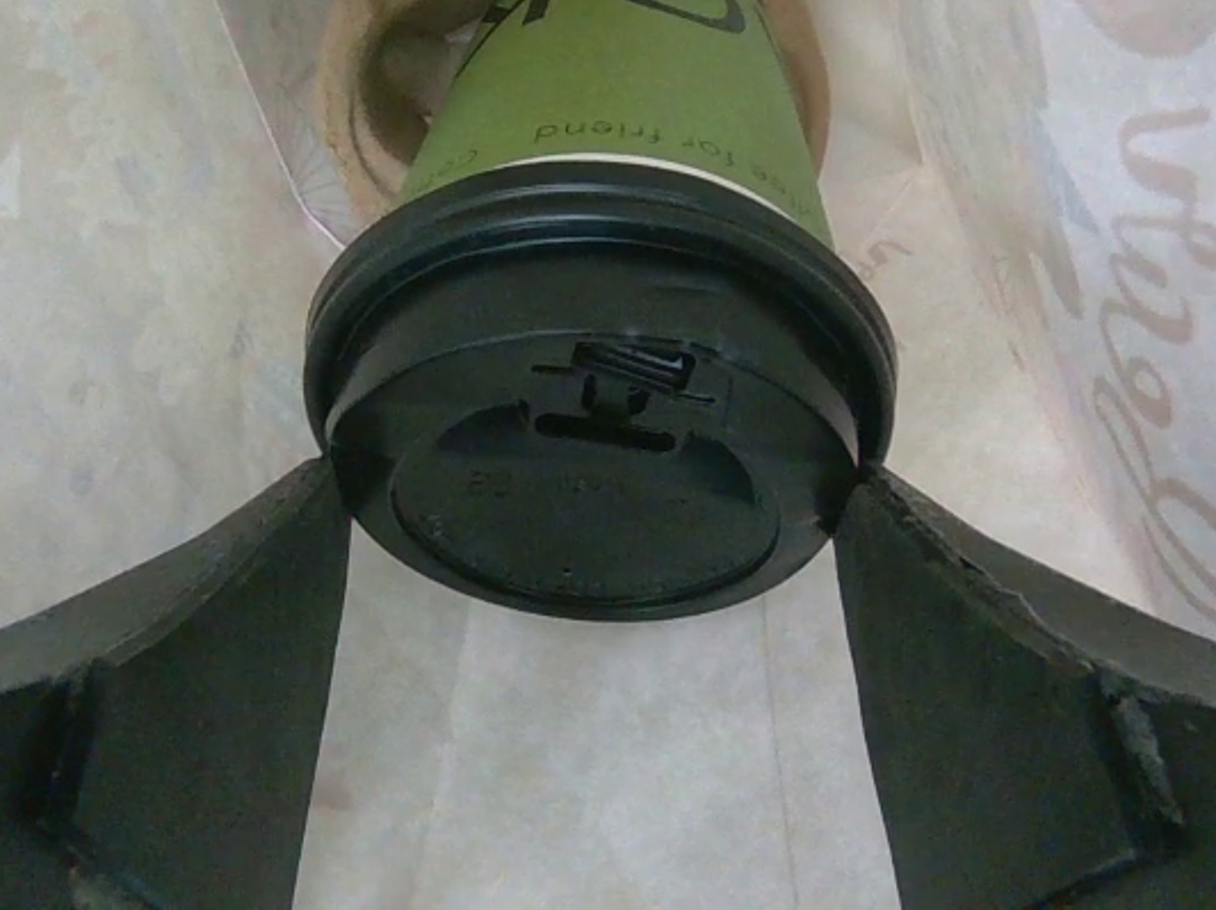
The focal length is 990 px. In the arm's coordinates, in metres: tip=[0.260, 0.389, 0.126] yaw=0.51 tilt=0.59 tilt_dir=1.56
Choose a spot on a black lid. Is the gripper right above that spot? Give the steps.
Black lid: pixel (605, 363)
Where the gripper would land: (593, 476)
Error right in the image ≈ -0.002 m
Error up in the image ≈ 0.024 m
Image right, in the arm's axes = (cos(yaw), sin(yaw)) = (cos(0.51), sin(0.51)) = (0.873, 0.488)
Image up, in the arm's axes = (-sin(yaw), cos(yaw)) = (-0.488, 0.873)
Move = error right * image right + error up * image up = -0.002 * (0.873, 0.488) + 0.024 * (-0.488, 0.873) = (-0.013, 0.020) m
Goal = tip + move = (0.260, 0.389) + (-0.013, 0.020) = (0.247, 0.409) m
Length of the move = sqrt((-0.013)^2 + 0.020^2) = 0.024 m
Lined up (within 0.02 m)? 0.024 >= 0.02, so no
